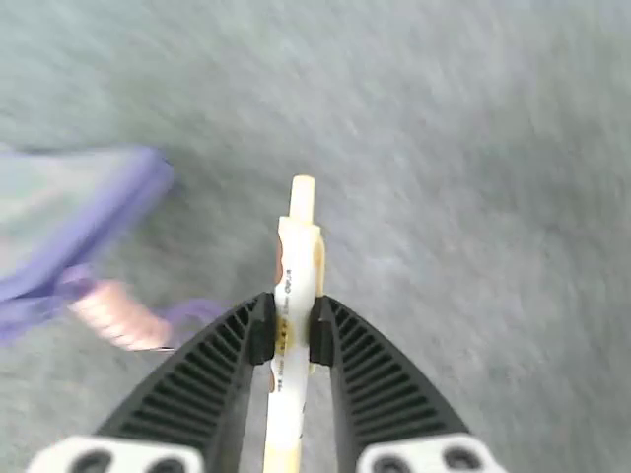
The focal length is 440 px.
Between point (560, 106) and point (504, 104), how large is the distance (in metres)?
0.036

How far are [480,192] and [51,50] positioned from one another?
1.103 feet

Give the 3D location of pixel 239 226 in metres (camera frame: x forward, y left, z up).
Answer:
(0.314, 0.061, 0.008)

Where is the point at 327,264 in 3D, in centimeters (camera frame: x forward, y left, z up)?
(30.5, -0.2, -1.9)

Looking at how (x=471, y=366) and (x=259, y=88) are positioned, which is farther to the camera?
(x=259, y=88)

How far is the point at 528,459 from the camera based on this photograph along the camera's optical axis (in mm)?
277

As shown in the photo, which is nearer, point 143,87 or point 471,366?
point 471,366

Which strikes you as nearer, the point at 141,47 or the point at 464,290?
the point at 464,290

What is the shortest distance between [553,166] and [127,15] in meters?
0.326

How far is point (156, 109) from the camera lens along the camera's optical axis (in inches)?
12.91

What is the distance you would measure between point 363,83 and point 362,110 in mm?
20

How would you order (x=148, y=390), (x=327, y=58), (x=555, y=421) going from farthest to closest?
(x=327, y=58)
(x=555, y=421)
(x=148, y=390)

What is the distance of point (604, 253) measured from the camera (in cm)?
28.7

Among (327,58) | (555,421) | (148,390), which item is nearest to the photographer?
(148,390)

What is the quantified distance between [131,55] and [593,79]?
326 millimetres

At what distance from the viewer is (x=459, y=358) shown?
289mm

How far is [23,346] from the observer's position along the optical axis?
321mm

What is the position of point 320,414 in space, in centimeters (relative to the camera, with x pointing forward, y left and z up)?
(29.4, 0.3, -11.7)

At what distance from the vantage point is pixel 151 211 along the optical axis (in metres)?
0.321

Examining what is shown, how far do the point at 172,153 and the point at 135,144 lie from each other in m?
0.029

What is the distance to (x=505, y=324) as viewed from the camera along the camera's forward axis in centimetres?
28.9

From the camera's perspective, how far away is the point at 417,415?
0.291 feet

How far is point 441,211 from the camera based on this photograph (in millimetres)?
301
